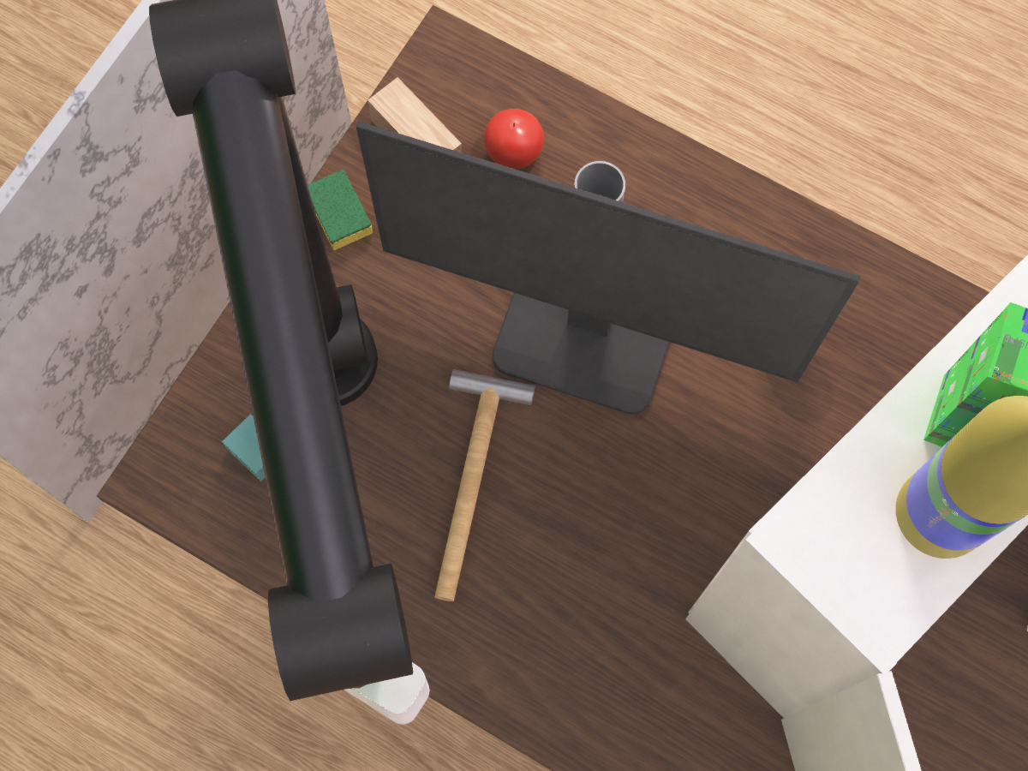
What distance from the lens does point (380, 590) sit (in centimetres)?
127.8

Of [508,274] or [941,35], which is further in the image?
[941,35]

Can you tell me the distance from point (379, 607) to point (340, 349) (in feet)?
1.960

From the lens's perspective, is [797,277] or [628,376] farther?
[628,376]

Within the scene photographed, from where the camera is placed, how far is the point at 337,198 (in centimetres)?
199.6

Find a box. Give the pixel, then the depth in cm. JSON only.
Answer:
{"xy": [983, 375], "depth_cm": 123.3}

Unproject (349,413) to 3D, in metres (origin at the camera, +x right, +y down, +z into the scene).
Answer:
(-0.217, 0.037, 1.937)

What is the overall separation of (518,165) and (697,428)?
43.5cm

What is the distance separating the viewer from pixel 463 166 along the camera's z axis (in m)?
1.580

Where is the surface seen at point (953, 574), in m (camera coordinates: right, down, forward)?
(0.410, 0.176, 1.364)

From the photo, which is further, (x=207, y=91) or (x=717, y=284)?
(x=717, y=284)

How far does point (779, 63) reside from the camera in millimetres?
2812

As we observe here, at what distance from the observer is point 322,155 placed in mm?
2670

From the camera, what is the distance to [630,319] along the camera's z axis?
1.843m

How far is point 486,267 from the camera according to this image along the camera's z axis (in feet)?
6.033

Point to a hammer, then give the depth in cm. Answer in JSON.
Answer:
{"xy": [474, 466], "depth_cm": 188.9}

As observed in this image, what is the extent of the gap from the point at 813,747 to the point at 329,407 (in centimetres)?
73.7

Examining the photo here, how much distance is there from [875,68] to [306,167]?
43.38 inches

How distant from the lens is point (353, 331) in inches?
70.97
